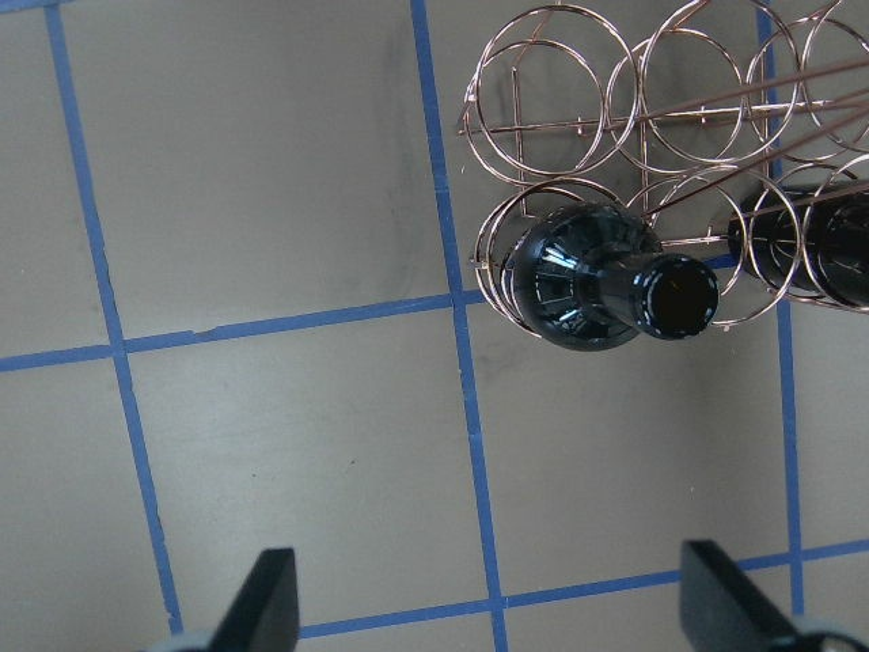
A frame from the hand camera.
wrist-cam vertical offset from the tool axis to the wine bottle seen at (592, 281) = 6.8 centimetres up
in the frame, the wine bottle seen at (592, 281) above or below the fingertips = above
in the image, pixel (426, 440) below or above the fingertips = above
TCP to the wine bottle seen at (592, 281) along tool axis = 10.4 centimetres
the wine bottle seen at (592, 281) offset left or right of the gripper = 5.1 centimetres to the right
